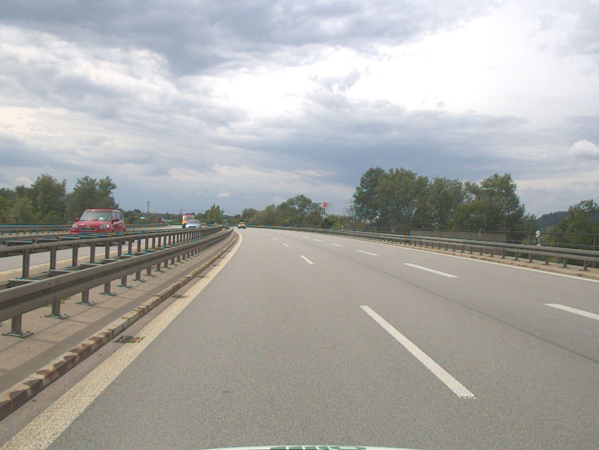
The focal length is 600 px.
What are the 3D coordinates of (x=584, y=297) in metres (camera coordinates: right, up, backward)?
(5.84, -1.42, -12.51)

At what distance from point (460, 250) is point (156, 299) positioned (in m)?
23.2

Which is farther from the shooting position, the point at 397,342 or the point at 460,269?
the point at 460,269

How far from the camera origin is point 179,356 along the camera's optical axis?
680 cm

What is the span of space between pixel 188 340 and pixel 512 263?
17583 mm

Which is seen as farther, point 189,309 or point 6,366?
point 189,309

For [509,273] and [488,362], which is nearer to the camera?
[488,362]

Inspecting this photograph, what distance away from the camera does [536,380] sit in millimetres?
5914

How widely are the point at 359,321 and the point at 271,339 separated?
211cm

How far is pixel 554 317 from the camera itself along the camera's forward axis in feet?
32.6

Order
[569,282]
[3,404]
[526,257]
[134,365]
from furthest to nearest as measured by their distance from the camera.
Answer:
1. [526,257]
2. [569,282]
3. [134,365]
4. [3,404]

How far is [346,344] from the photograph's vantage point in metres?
7.51

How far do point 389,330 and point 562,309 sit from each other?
3.97m

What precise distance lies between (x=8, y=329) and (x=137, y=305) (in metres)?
3.15

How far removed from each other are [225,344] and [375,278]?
31.0 ft

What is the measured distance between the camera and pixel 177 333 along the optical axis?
8243 mm

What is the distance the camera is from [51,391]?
5.34 metres

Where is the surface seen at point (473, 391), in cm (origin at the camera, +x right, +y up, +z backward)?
(157, -144, -552)

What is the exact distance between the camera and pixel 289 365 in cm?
650

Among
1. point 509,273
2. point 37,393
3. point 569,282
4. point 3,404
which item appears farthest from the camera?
point 509,273

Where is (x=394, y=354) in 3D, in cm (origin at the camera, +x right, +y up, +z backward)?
(108, -141, -693)

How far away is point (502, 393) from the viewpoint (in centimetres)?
548

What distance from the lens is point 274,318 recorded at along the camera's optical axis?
9568 mm
